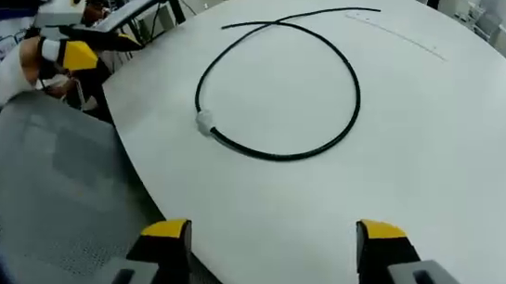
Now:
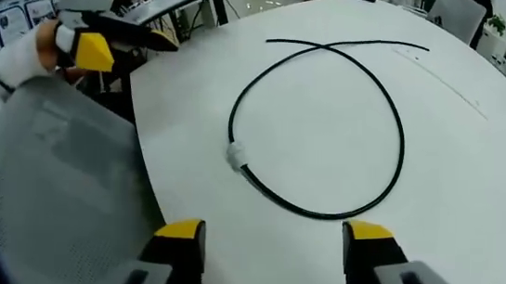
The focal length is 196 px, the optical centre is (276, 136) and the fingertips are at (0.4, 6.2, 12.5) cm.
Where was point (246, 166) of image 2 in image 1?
[215, 128]
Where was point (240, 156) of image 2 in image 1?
[208, 121]
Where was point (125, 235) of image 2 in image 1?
[123, 228]
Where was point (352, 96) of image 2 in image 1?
[306, 59]
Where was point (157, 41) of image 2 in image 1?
[124, 44]
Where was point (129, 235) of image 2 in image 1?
[127, 227]
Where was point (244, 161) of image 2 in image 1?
[212, 124]
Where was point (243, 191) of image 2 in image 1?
[214, 151]
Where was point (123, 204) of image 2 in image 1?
[119, 203]
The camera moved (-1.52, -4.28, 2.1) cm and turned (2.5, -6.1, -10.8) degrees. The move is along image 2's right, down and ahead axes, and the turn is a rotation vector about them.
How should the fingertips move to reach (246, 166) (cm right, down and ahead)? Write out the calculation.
Match in image 1: (215, 128)
Lens distortion: small
Without the rotation = (215, 128) rotated by (-2.5, 6.1, 10.8) degrees = (239, 128)
Parallax in y = 128 − 166 = -38 px
Pixels from centre = 128 − 136 = -8 px
Depth = (focal length × move down − pixels from centre × move ahead) / parallax = (196 × (-4.28) − (-8) × 2.1) / (-38) = (-838.88 − (-16.8)) / (-38) = -822.08 / (-38) = 21.6 cm
Right of the camera = (x − centre x) × depth / focal length = (246 − 276) × 21.6 / 196 = -3.3 cm
Down from the camera = (y − centre y) × depth / focal length = (166 − 136) × 21.6 / 196 = 3.3 cm
Offset = (right, down, depth) − fingertips = (-3.3, 3.3, 21.6) − (0.4, 6.2, 12.5) = (-3.7, -2.9, 9.1) cm
Between the fingers? no
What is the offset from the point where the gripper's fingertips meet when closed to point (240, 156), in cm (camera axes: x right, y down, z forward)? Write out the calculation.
Match in image 1: (208, 121)
Lens distortion: small
Without the rotation = (208, 121) rotated by (-2.5, 6.1, 10.8) degrees = (234, 120)
Parallax in y = 120 − 156 = -36 px
Pixels from centre = 120 − 136 = -16 px
Depth = (focal length × move down − pixels from centre × move ahead) / parallax = (196 × (-4.28) − (-16) × 2.1) / (-36) = (-838.88 − (-33.6)) / (-36) = -805.28 / (-36) = 22.4 cm
Right of the camera = (x − centre x) × depth / focal length = (240 − 276) × 22.4 / 196 = -4.1 cm
Down from the camera = (y − centre y) × depth / focal length = (156 − 136) × 22.4 / 196 = 2.3 cm
Offset = (right, down, depth) − fingertips = (-4.1, 2.3, 22.4) − (0.4, 6.2, 12.5) = (-4.5, -3.9, 9.9) cm
Between the fingers? no
